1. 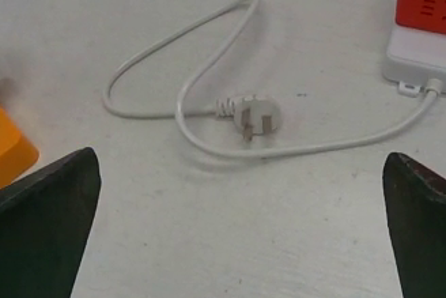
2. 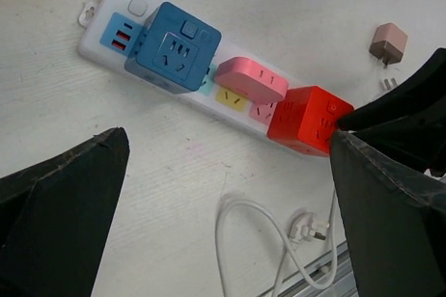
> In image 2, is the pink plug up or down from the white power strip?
down
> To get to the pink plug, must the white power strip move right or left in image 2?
right
